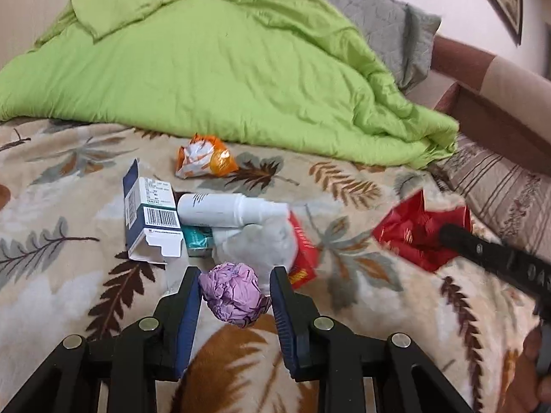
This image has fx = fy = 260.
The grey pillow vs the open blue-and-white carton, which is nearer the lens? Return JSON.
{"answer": "open blue-and-white carton"}
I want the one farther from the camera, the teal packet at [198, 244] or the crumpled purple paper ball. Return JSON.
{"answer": "teal packet"}
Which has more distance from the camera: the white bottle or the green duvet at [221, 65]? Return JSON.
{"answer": "green duvet"}
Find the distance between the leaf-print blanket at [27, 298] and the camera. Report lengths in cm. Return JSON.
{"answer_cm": 14.9}
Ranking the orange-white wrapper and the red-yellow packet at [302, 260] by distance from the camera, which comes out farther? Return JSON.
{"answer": "orange-white wrapper"}
